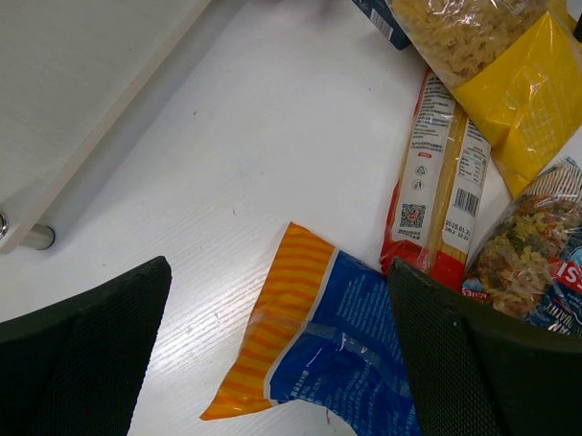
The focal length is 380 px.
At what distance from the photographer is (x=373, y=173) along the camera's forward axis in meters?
0.398

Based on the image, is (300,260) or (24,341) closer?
(24,341)

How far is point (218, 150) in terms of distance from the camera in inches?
15.93

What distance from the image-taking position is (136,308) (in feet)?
0.381

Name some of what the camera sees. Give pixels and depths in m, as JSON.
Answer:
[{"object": "blue-orange bag", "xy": [311, 352], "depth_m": 0.276}]

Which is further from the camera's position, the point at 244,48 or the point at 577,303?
the point at 244,48

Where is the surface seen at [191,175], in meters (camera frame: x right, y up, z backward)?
(-0.105, 0.045, -0.398)

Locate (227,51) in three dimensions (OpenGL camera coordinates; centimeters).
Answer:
(-7.3, 19.1, -43.2)

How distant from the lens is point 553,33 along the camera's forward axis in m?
0.324

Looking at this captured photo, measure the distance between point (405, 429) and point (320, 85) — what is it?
341 millimetres

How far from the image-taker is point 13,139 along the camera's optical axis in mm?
337

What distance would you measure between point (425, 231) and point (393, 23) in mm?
234

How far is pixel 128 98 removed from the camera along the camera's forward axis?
0.352 m

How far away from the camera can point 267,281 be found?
34.5 centimetres

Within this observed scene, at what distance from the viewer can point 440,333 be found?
9.2 centimetres

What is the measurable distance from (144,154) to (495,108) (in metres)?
0.354

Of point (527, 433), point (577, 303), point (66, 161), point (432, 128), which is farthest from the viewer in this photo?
point (432, 128)

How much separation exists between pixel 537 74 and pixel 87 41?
0.418 meters
